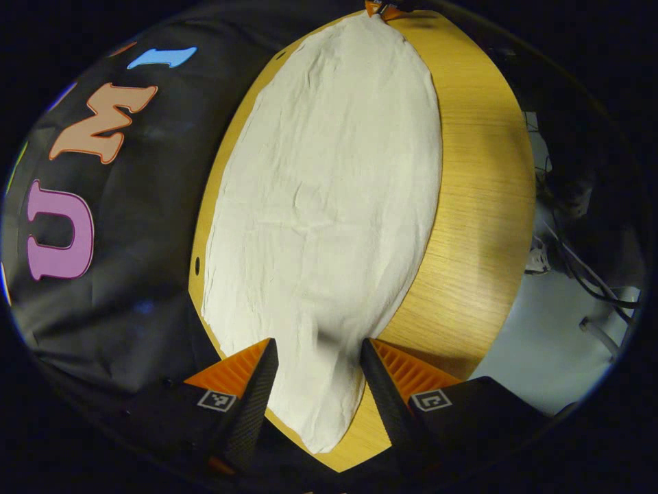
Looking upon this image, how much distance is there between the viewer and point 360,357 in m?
0.124

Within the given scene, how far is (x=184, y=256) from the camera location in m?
0.572

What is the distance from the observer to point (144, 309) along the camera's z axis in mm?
458

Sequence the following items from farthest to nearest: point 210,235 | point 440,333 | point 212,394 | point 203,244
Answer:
point 203,244, point 210,235, point 440,333, point 212,394

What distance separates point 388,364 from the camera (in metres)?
0.095

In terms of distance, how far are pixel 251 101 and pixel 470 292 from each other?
68.1 cm

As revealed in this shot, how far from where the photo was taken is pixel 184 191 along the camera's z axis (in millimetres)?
535

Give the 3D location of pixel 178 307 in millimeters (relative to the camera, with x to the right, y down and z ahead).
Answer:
(-472, 212, 548)

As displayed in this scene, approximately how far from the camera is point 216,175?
1.661 ft

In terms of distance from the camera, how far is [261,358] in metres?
0.104

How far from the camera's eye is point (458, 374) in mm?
85

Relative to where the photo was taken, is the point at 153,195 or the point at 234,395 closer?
the point at 234,395

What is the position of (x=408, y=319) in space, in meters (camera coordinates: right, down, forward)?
(0.046, 0.047, 0.115)

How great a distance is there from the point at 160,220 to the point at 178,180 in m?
0.146

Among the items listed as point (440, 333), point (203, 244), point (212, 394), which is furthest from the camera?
point (203, 244)

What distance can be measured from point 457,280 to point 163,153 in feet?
2.399

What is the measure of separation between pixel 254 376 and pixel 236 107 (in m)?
0.834

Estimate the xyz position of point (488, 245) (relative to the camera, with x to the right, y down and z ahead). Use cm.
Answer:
(7.9, -0.1, 8.8)

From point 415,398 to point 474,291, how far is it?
0.212ft

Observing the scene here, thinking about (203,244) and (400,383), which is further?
(203,244)

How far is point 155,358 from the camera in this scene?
0.436 m

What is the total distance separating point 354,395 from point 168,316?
2.165 feet

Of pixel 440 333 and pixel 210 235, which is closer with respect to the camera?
pixel 440 333
